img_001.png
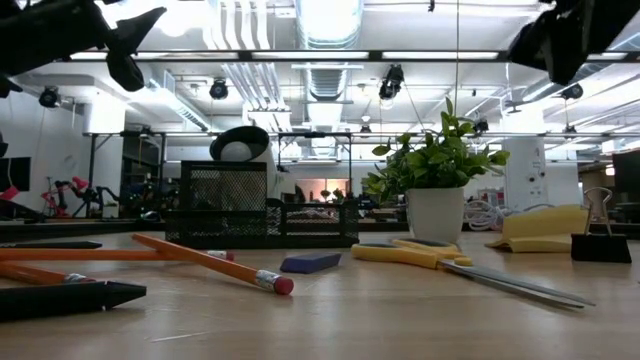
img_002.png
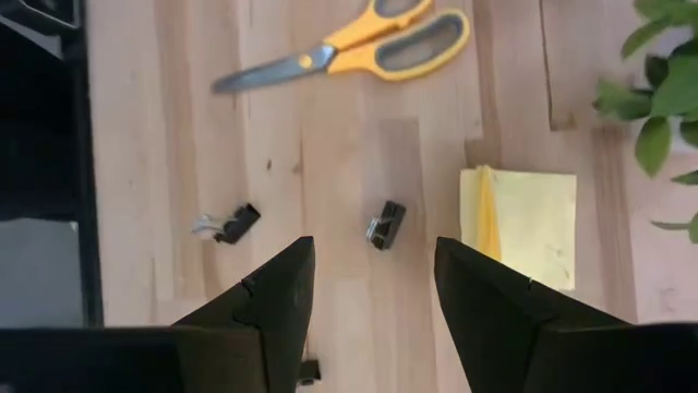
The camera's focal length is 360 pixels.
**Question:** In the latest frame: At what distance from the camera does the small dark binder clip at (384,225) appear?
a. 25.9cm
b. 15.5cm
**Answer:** a.

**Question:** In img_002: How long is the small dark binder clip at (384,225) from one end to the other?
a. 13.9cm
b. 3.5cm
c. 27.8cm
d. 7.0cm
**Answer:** b.

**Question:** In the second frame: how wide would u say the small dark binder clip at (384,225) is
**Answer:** 2.0cm

